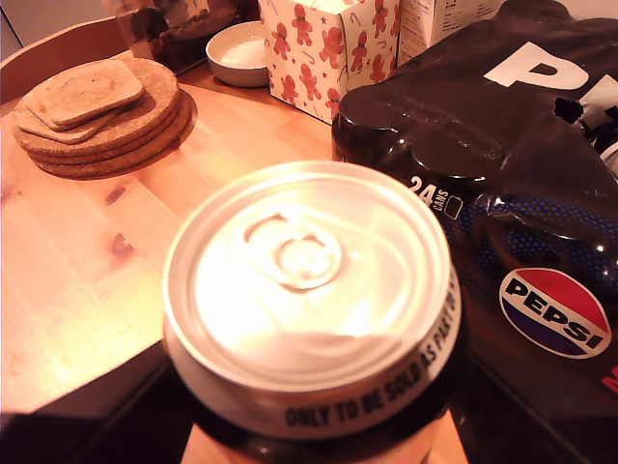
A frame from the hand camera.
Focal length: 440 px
<question>How much distance separates the camera from the surface at 32,410?
Options: 10 cm | 52 cm | 17 cm | 30 cm</question>
<answer>30 cm</answer>
<question>Could you work out the distance between the surface at 28,339 and the surface at 295,347?
Options: 14 cm | 34 cm | 22 cm</question>
<answer>34 cm</answer>
<question>What's the range from the camera to the surface at 295,347?
Options: 3 cm | 8 cm | 5 cm | 4 cm</question>
<answer>8 cm</answer>
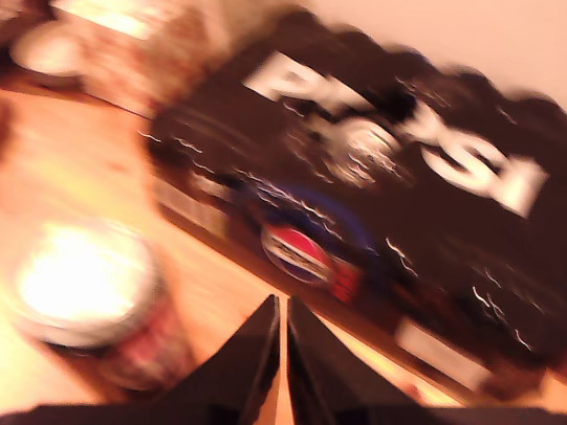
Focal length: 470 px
<question>How much distance separates the camera from the surface at 0,98?
Options: 113 cm | 60 cm</question>
<answer>60 cm</answer>
<question>Could you work out the distance between the surface at 276,184 and the surface at 0,98?
Options: 297 cm | 44 cm | 84 cm | 158 cm</question>
<answer>44 cm</answer>
<question>What's the range from the camera to the surface at 314,258?
Options: 37 cm | 76 cm</question>
<answer>37 cm</answer>
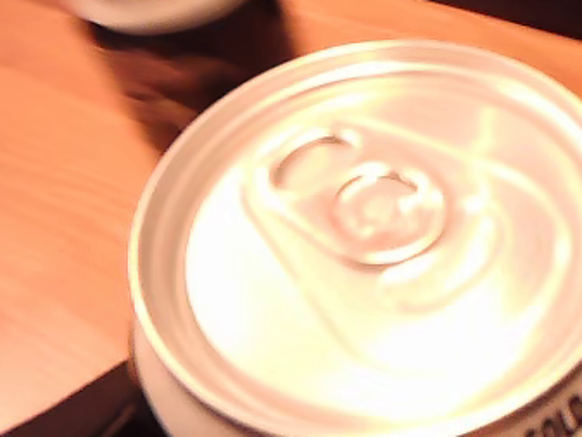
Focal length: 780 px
<question>How much distance separates the camera from the surface at 475,325?
Options: 8 cm | 2 cm | 1 cm | 4 cm</question>
<answer>8 cm</answer>
<question>Could you work out the distance between the surface at 282,372 and the surface at 548,299 in centimeters? Round it.</question>
<answer>3 cm</answer>
<question>What's the range from the camera to the surface at 548,299?
Options: 4 cm | 28 cm | 15 cm | 8 cm</question>
<answer>8 cm</answer>
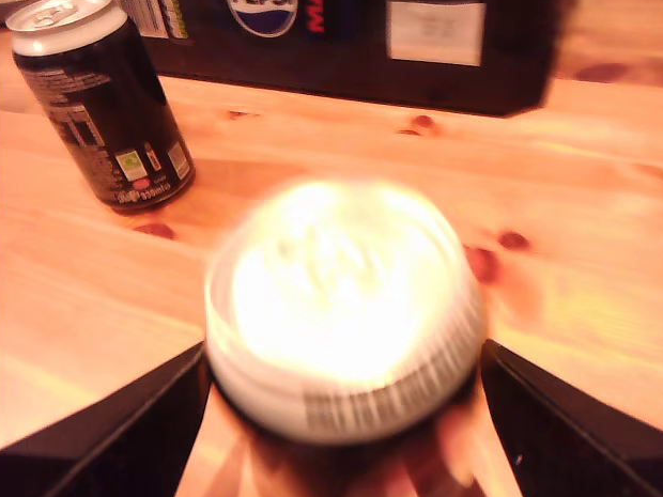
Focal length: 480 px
<question>How much distance separates the camera from the surface at 635,244?
Options: 24 cm | 7 cm | 11 cm | 16 cm</question>
<answer>24 cm</answer>
<question>Could you work out the distance between the surface at 635,244 and the surface at 22,305?
Options: 16 cm | 32 cm</question>
<answer>32 cm</answer>
<question>What's the range from the camera to the surface at 289,195?
Options: 37 cm | 25 cm | 17 cm | 12 cm</question>
<answer>12 cm</answer>
